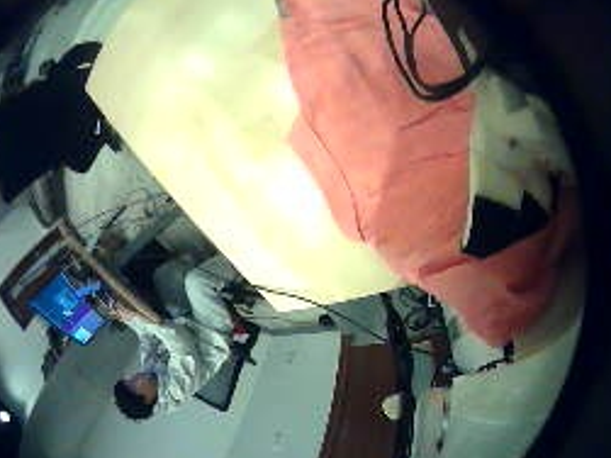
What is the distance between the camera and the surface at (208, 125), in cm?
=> 23.3 centimetres
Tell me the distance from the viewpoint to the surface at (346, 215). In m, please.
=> 0.230 metres
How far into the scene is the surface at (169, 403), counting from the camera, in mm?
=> 476 millimetres
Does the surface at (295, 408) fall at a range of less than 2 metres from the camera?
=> Yes
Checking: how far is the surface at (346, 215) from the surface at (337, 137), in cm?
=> 9.3 centimetres
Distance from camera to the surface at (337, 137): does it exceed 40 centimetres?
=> No
